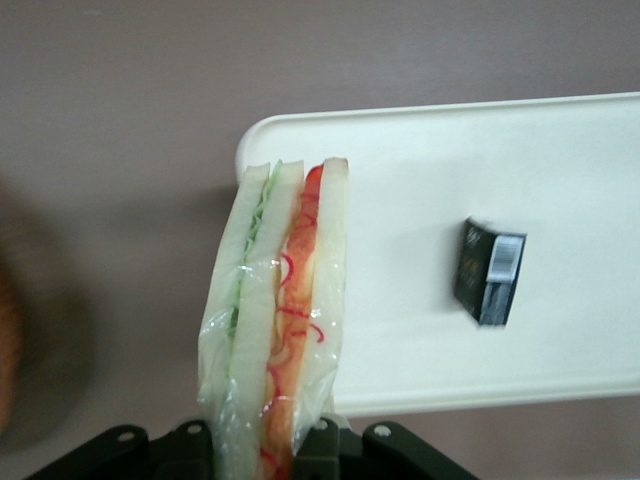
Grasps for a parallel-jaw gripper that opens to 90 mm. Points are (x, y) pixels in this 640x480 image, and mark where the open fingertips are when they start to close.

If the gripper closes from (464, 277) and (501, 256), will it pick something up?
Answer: No

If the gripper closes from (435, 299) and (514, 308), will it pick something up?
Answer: Yes

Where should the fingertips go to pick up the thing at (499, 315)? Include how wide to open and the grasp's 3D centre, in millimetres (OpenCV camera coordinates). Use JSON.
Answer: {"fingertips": [[438, 291], [529, 241]], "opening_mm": 81, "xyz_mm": [129, 18, 311]}

